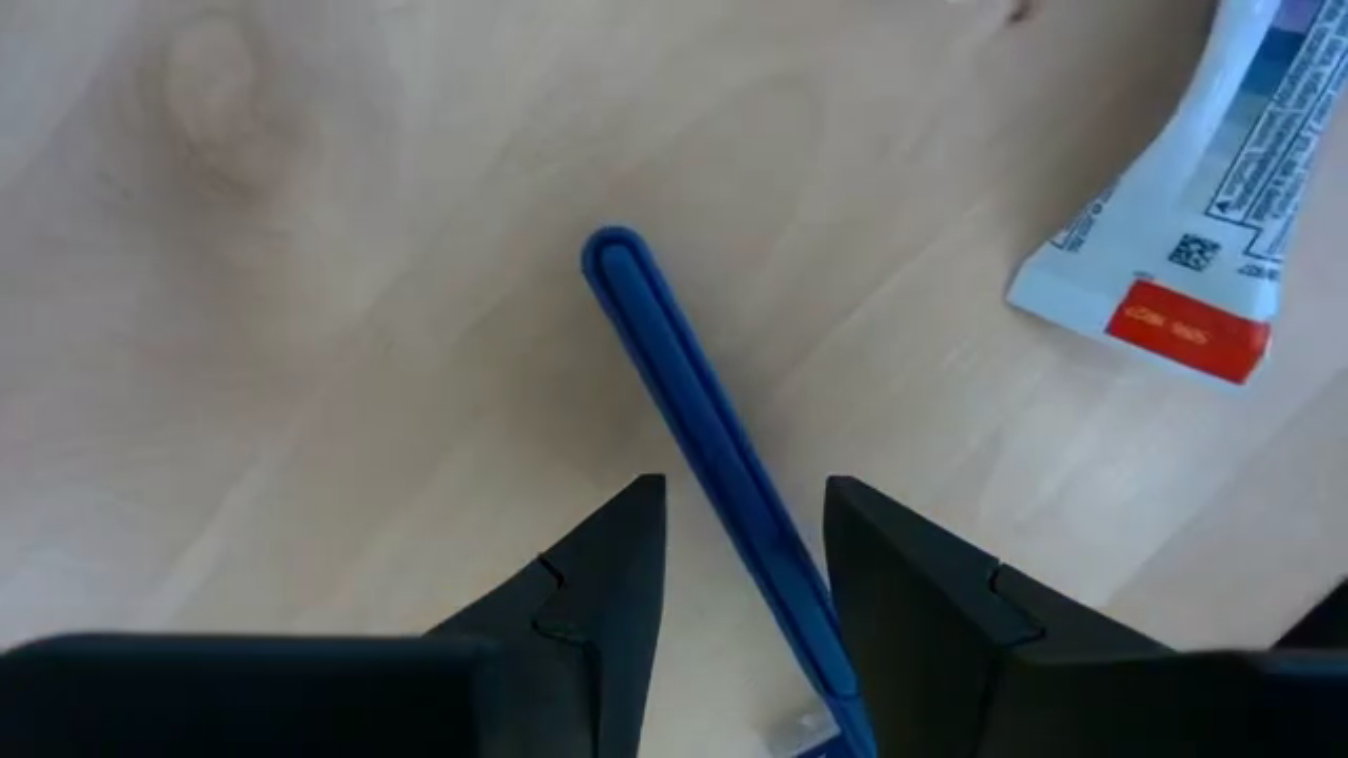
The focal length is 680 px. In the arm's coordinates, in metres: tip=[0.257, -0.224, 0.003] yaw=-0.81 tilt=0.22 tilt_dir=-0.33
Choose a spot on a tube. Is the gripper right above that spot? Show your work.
Tube: at (1153, 276)
Going straight down, the gripper lands at: (730, 486)
Offset right in the image ~ 0.065 m
Offset up in the image ~ 0.036 m
Image right, in the arm's axes = (cos(yaw), sin(yaw)) = (cos(-0.81), sin(-0.81)) = (0.689, -0.724)
Image up, in the arm's axes = (-sin(yaw), cos(yaw)) = (0.724, 0.689)
Move = offset right * image right + offset up * image up = 0.065 * (0.689, -0.724) + 0.036 * (0.724, 0.689) = (0.071, -0.022) m
Target = tip + move = (0.257, -0.224) + (0.071, -0.022) = (0.328, -0.246) m
Distance to move = sqrt(0.071**2 + (-0.022)**2) = 0.074 m
Lined up (within 0.02 m)? 0.074 >= 0.02, so no
